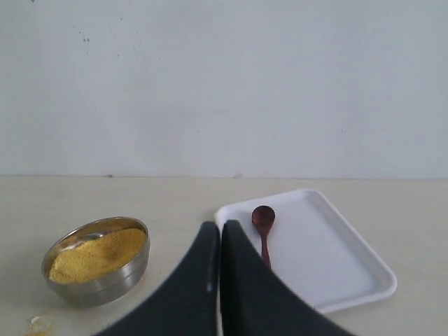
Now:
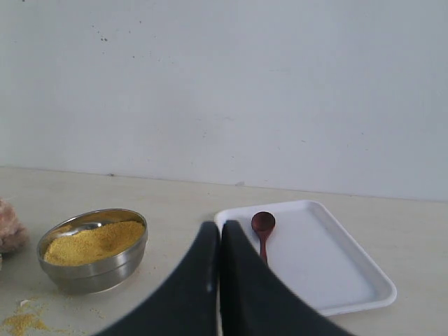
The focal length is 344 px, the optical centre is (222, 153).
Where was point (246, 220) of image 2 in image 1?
[246, 216]
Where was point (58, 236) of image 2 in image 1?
[62, 250]
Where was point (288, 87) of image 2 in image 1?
[279, 78]
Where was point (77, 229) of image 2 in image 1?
[80, 242]
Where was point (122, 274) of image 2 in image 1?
[129, 285]
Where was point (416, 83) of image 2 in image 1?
[407, 66]
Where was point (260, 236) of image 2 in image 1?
[260, 232]
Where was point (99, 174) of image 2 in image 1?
[97, 176]
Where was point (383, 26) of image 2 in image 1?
[371, 10]
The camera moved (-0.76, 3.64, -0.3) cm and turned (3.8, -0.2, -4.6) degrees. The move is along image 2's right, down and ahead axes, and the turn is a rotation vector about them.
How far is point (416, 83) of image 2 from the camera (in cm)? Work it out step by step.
Same point in image 1: (407, 66)
Lens distortion: small
Corrected for the turn = (407, 66) rotated by (-3.8, 0.2, 4.6) degrees = (412, 105)
Shift in y = 105 - 83 = 22 px
Pixels from centre = 105 - 153 = -48 px
Depth = (focal length * move down - pixels from centre * move ahead) / shift = (344 * 3.64 - (-48) * (-0.3)) / 22 = (1252.16 - 14.4) / 22 = 1237.76 / 22 = 56.3 cm
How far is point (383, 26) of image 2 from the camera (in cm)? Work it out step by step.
Same point in image 1: (371, 10)
Lens distortion: small
Corrected for the turn = (371, 10) rotated by (-3.8, 0.2, 4.6) degrees = (379, 48)
Shift in y = 48 - 26 = 22 px
Pixels from centre = 48 - 153 = -105 px
Depth = (focal length * move down - pixels from centre * move ahead) / shift = (344 * 3.64 - (-105) * (-0.3)) / 22 = (1252.16 - 31.5) / 22 = 1220.66 / 22 = 55.5 cm
